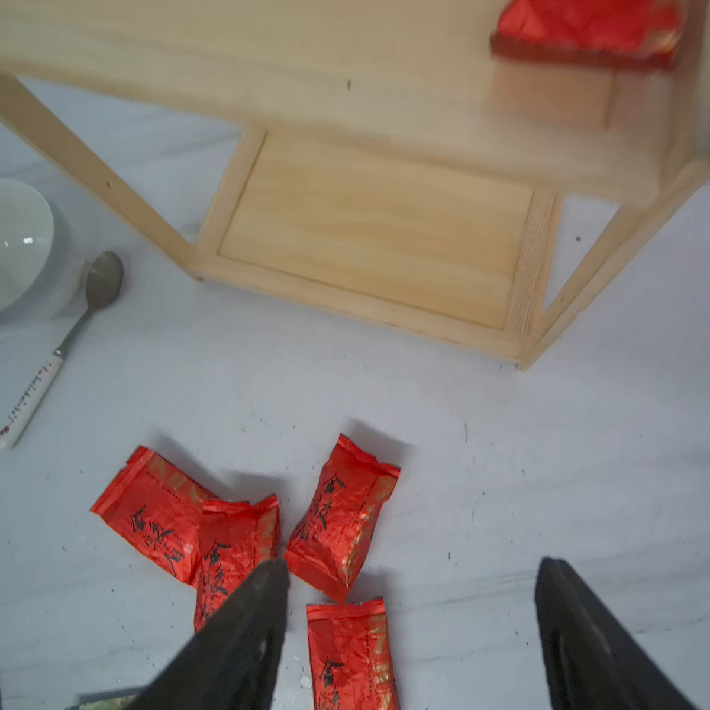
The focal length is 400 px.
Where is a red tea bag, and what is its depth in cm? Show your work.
Location: (351, 657)
Edge pixels: (311, 662), (390, 653)
Apparent size = √((390 − 311)² + (662 − 653)²) = 80 px
Actual size ≈ 5.3 cm
Distance from the camera = focal length × actual size / apparent size = 400 × 5.3 / 80 = 26.5 cm
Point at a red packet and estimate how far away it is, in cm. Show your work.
Location: (331, 538)
Edge pixels: (311, 504), (372, 533)
Apparent size = √((372 − 311)² + (533 − 504)²) = 68 px
Actual size ≈ 4.8 cm
Distance from the camera = focal length × actual size / apparent size = 400 × 4.8 / 68 = 28.2 cm
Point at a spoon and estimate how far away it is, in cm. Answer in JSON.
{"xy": [106, 272], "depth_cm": 37.0}
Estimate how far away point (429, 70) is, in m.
0.15
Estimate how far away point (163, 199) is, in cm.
40.2
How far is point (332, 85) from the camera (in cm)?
14.9
